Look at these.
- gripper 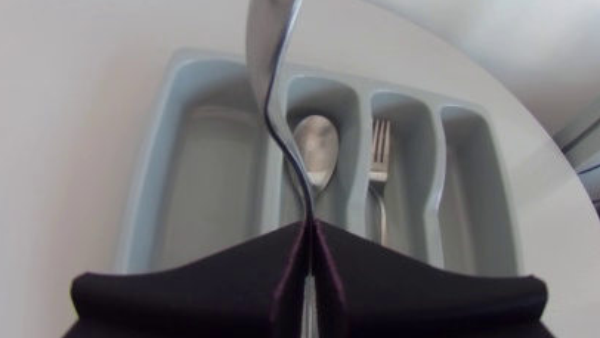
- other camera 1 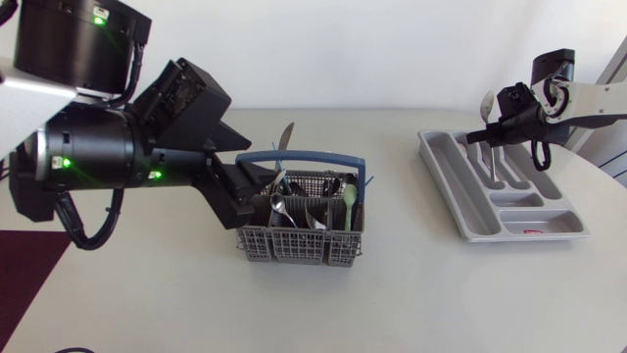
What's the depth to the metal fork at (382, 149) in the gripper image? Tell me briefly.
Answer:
Roughly 0.282 meters.
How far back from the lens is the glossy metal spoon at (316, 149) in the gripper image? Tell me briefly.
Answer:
Close to 0.264 meters.
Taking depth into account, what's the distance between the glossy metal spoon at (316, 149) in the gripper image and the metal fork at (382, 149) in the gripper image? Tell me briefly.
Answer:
Roughly 0.060 meters.
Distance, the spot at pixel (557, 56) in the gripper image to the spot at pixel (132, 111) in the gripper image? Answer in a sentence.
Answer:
They're about 0.723 meters apart.
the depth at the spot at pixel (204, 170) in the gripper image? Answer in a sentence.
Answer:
The depth is 0.258 meters.
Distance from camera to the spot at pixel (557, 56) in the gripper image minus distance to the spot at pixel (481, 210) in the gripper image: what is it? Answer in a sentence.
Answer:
Depth difference is 0.235 meters.
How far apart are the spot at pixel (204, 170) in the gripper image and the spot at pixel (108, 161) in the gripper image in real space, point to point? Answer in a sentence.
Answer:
It's about 0.084 meters.
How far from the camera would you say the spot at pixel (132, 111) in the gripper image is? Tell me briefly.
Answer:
Approximately 0.272 meters.
